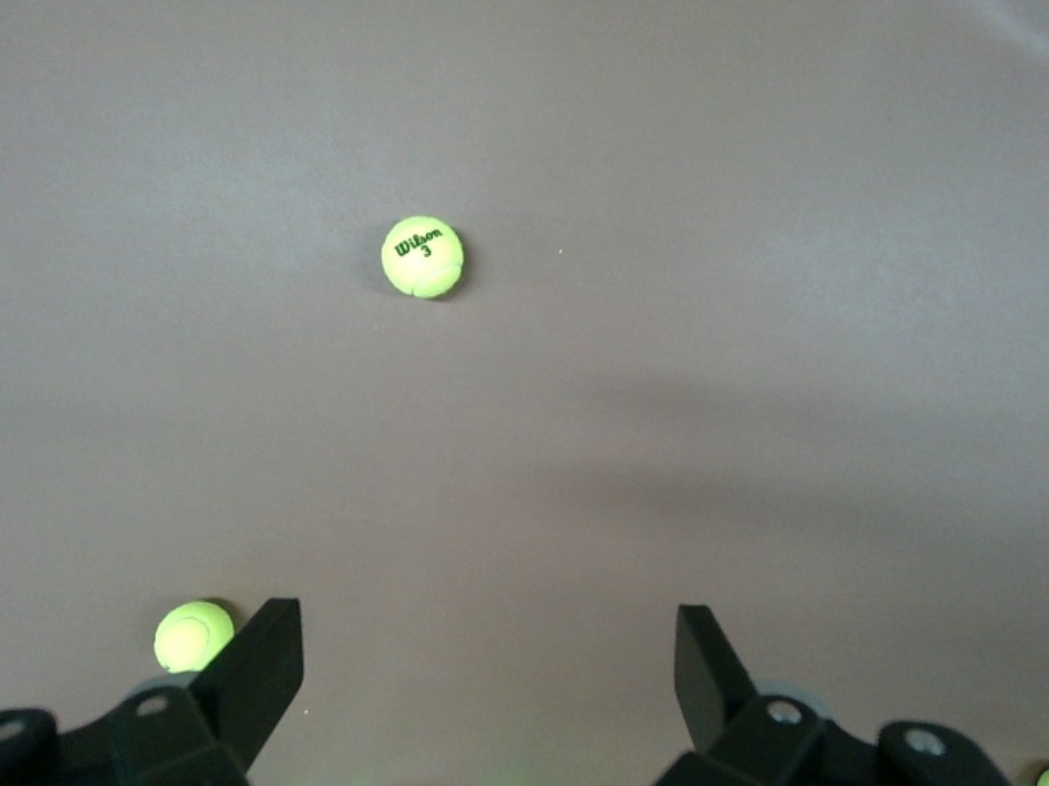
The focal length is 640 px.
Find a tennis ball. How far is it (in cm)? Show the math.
Position in the image: (420, 249)
Endpoints: (382, 257), (463, 257)
Size in pixels = 463 - 382 = 81 px
Physical size ≈ 6.6 cm
Distance from the camera = focal length × physical size / size in pixels = 640 × 6.6 / 81 = 52.1 cm
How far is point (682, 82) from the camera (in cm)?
56.1
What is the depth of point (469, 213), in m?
0.573
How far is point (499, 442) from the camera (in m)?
0.609
